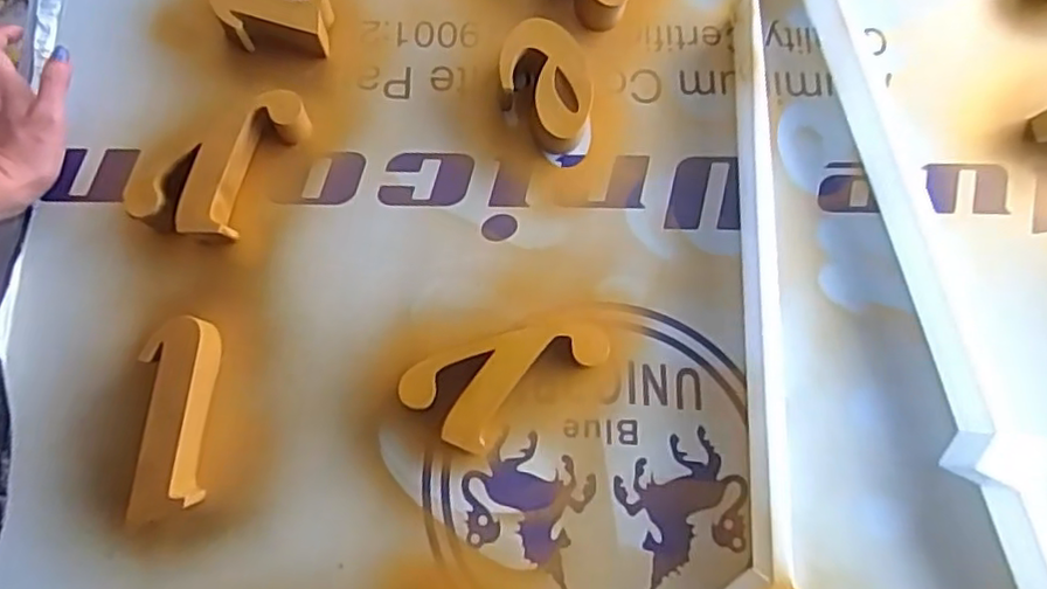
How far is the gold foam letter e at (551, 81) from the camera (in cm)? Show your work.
Opposite edges: (550, 20), (550, 160)
Real size ≈ 10.4 cm
Apparent size = 160 - 20 = 140 px
Focal length ≈ 720 px
Distance from the camera = focal length · real size / apparent size = 720 · 10.4 / 140 = 53.5 cm
